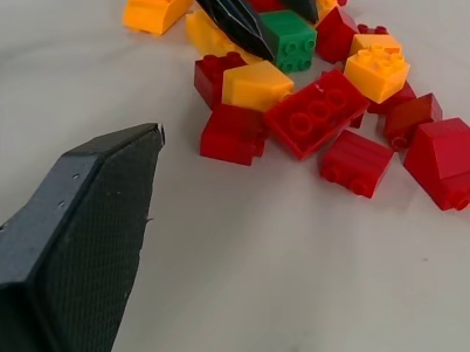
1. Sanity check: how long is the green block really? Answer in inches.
1.8 in
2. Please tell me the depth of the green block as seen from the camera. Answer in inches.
12.2 in
